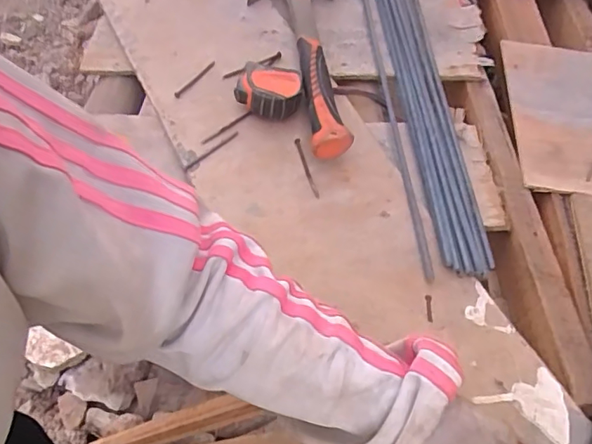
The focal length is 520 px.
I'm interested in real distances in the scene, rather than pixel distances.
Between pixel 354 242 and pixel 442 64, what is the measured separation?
0.299 metres

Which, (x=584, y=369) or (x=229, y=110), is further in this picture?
(x=229, y=110)

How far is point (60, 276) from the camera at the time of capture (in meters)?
0.267

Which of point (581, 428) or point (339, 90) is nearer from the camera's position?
point (581, 428)

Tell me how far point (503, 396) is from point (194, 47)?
1.650ft

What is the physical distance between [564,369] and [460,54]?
40.3cm

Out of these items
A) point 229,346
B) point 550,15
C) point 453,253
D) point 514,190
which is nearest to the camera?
point 229,346

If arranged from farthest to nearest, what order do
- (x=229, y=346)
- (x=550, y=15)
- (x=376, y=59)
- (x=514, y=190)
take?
1. (x=550, y=15)
2. (x=376, y=59)
3. (x=514, y=190)
4. (x=229, y=346)

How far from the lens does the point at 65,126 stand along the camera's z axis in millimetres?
285

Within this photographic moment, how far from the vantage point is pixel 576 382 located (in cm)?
44.4

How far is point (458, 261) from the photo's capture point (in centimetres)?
49.0

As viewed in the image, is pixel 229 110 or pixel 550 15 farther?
pixel 550 15

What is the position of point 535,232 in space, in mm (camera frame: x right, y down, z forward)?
(241, 10, 532)

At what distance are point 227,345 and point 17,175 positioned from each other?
0.173 meters

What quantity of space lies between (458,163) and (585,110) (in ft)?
0.655

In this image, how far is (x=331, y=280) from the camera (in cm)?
47.8

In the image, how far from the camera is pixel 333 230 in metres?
0.506

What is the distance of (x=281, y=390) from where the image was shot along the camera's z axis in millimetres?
349

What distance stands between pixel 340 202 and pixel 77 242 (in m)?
0.304

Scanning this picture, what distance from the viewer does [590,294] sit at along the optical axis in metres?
0.495

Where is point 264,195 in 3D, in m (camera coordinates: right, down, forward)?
(-0.032, -0.026, 0.516)

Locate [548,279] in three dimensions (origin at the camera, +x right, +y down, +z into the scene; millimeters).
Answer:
(240, 54, 501)

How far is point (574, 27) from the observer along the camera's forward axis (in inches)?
30.56
